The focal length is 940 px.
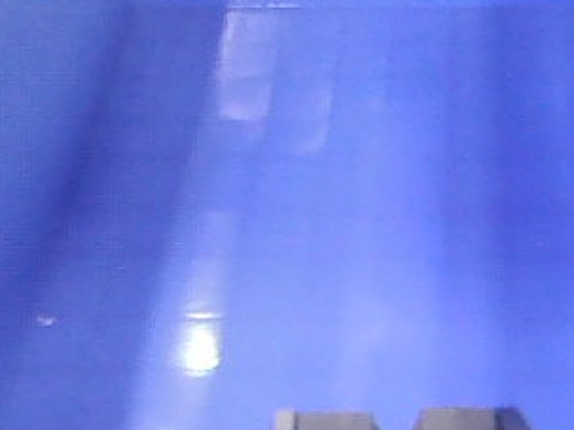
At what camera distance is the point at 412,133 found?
1.572 ft

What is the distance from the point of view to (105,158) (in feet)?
1.640

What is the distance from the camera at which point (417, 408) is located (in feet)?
1.247

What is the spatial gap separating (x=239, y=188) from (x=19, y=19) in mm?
125

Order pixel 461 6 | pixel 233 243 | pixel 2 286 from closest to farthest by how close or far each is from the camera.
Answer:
pixel 2 286, pixel 233 243, pixel 461 6

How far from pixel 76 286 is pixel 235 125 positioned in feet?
0.390

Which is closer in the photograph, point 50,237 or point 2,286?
point 2,286

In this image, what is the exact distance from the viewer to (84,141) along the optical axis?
0.492 meters

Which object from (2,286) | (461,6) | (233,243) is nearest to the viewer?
(2,286)

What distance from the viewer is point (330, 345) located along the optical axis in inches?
16.01

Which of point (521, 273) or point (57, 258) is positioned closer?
point (521, 273)

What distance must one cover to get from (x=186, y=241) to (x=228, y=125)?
0.253 feet

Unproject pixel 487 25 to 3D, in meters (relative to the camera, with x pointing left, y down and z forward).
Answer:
(-0.113, -0.107, 0.520)

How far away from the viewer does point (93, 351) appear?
0.423 meters

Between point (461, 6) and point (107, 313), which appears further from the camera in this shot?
point (461, 6)

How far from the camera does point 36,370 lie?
421 millimetres

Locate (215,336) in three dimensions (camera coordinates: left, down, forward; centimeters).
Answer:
(3.1, 5.4, 41.9)

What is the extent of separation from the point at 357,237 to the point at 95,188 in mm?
138

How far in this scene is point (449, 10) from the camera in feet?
1.745

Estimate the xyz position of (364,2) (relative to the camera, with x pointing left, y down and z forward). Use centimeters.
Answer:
(-4.5, -12.3, 54.1)

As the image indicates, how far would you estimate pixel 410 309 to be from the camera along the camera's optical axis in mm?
412

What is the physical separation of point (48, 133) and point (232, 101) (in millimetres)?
101

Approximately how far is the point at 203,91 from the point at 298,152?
72mm
